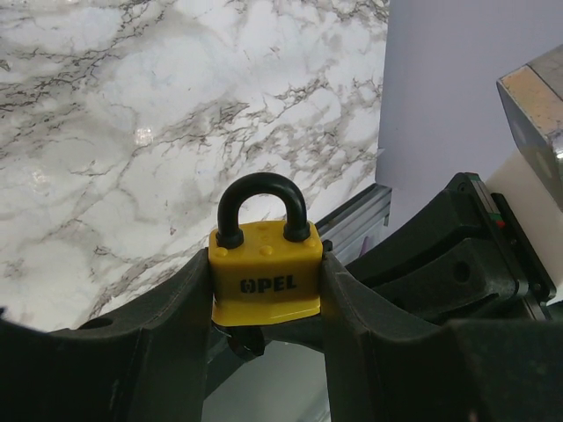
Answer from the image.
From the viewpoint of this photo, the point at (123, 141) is 11.1 in away.
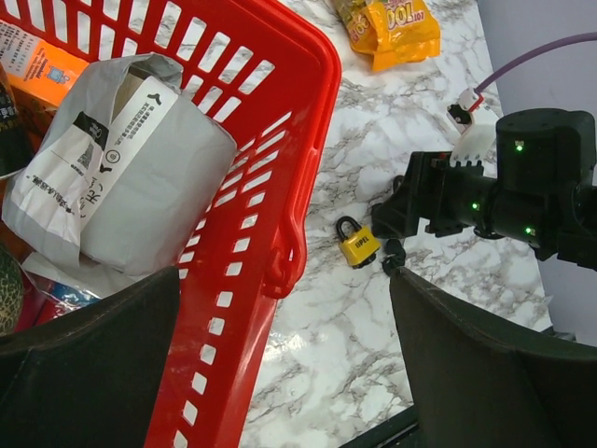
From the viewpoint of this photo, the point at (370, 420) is 19.2 in away.
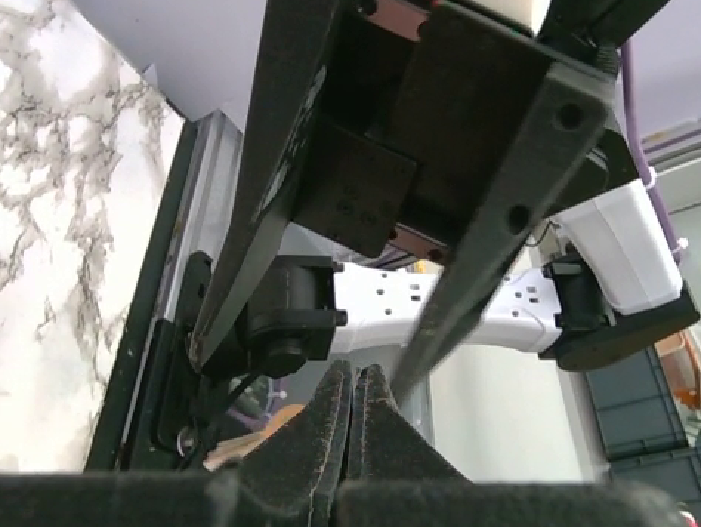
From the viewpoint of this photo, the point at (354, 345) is 18.1 in away.
